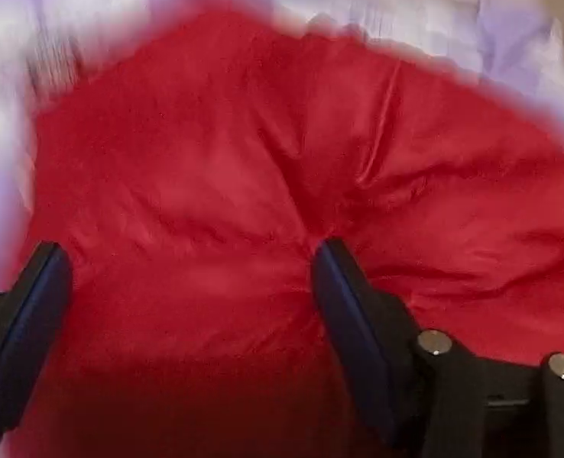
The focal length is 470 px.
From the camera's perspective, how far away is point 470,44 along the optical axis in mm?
385

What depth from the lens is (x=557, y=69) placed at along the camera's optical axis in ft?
1.346

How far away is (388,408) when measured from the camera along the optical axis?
7.2cm

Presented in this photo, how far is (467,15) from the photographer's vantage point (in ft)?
1.384

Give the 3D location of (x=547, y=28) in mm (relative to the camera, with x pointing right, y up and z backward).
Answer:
(301, 196, -421)

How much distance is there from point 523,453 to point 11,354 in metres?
0.090

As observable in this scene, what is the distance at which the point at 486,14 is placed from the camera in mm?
429

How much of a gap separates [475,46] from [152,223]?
1.229ft

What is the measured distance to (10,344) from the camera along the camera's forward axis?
71 millimetres

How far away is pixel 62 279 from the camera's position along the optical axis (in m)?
0.098

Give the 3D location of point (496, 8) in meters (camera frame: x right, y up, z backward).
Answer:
(0.241, 0.219, -0.428)

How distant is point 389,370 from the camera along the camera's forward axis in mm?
75

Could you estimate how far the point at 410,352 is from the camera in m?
0.079

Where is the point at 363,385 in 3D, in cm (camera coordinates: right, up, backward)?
(1.6, -2.9, -8.3)
